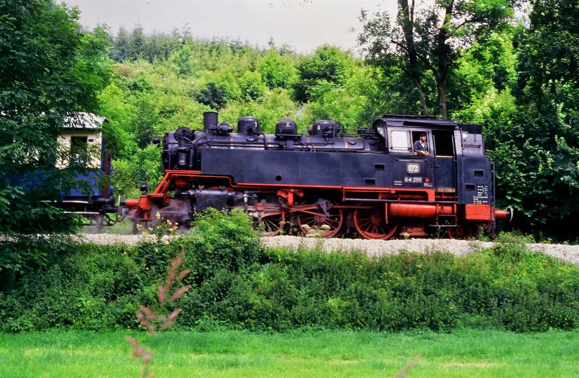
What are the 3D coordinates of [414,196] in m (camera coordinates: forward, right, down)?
(16.97, 3.55, 0.21)

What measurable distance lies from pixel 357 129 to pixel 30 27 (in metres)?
9.04

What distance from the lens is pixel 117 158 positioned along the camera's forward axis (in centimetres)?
3184

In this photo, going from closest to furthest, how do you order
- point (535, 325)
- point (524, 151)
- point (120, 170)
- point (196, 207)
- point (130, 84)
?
point (535, 325) < point (196, 207) < point (524, 151) < point (120, 170) < point (130, 84)

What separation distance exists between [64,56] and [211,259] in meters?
5.78

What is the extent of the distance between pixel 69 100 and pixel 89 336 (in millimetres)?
5184

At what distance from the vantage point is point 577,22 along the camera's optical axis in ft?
66.3

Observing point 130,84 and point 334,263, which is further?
point 130,84

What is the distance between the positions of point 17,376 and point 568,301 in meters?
10.3

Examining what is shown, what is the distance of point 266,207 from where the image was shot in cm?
1630

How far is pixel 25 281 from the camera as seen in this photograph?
12.3 m

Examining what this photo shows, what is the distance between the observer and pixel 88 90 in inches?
535

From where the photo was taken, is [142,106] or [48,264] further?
[142,106]

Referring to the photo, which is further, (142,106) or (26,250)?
(142,106)

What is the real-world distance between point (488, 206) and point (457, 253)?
10.3 ft

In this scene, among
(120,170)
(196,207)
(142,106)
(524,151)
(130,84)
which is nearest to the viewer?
(196,207)

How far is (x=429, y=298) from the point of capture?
1197 centimetres

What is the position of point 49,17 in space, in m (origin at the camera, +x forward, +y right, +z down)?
(13.55, -5.43, -3.89)

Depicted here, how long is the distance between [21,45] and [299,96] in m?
36.9

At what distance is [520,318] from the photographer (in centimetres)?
1166

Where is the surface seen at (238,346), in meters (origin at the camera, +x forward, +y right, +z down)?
(9.96, -0.86, 2.62)

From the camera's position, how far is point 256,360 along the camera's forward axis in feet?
29.7

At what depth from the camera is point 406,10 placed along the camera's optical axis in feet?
76.9
